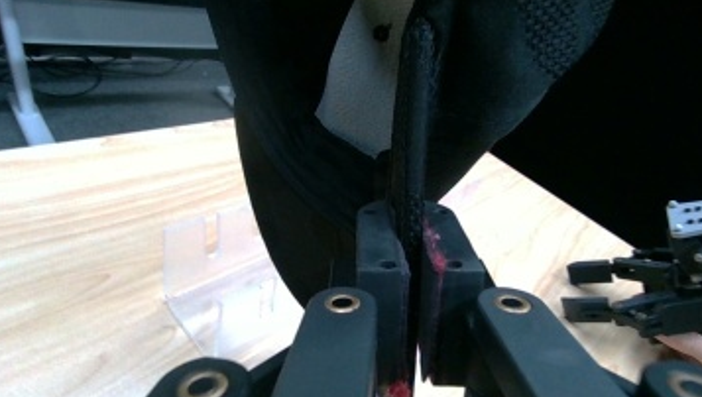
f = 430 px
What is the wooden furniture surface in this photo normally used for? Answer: Supporting objects and work
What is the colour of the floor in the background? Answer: Dark grey
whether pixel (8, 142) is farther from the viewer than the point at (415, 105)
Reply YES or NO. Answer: YES
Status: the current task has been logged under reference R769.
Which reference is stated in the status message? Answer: The stated reference is R769.
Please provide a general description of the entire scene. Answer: A dark gripper in the foreground is closed on a large black fabric item with a pale textured patch, above a light wood-grain tabletop. A clear plastic piece with slots rests on the tabletop to the left, and another dark gripper is visible at the right edge. Pale furniture legs and cables can be seen over a grey floor in the background.
